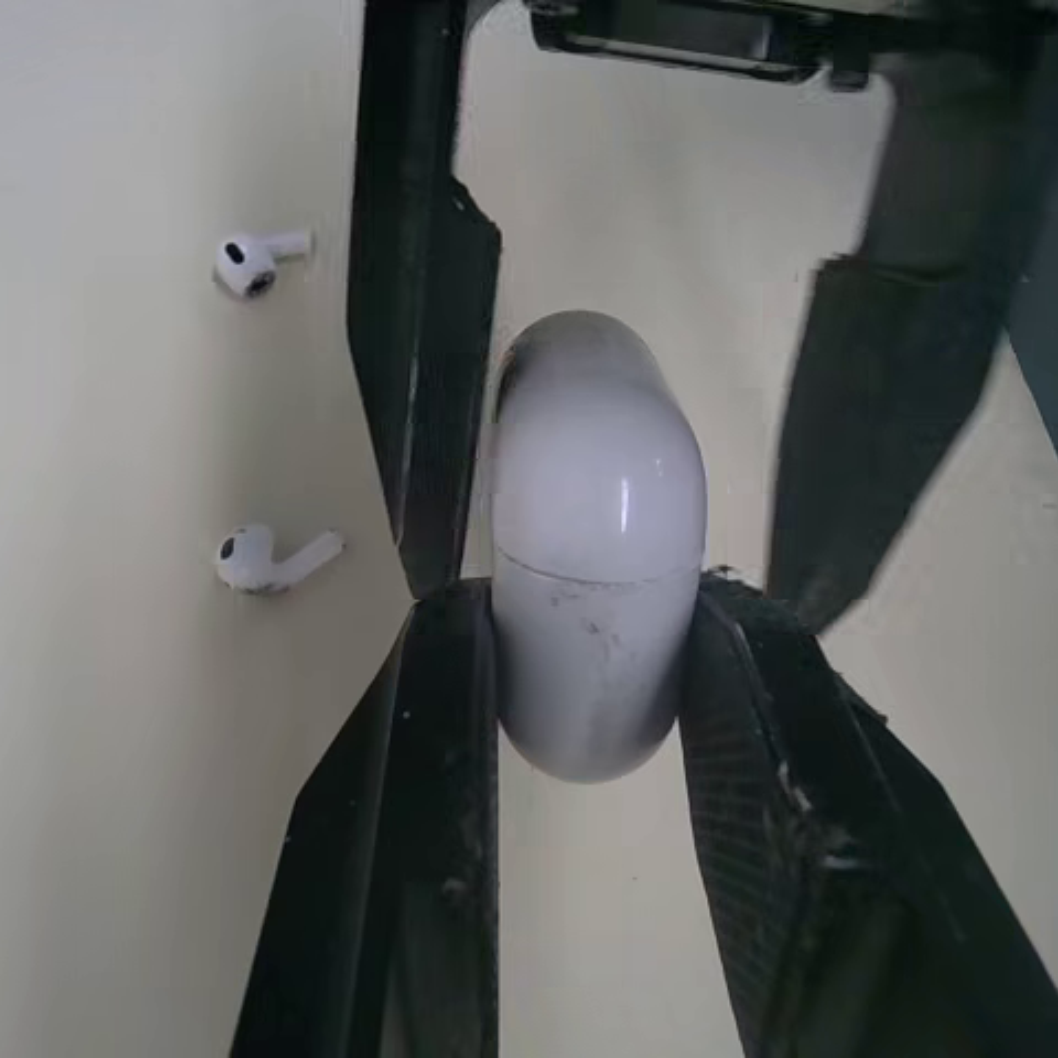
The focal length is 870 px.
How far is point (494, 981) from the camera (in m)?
0.07
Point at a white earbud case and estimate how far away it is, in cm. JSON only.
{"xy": [598, 554], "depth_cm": 7.7}
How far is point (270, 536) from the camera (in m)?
0.21
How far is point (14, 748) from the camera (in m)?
0.19
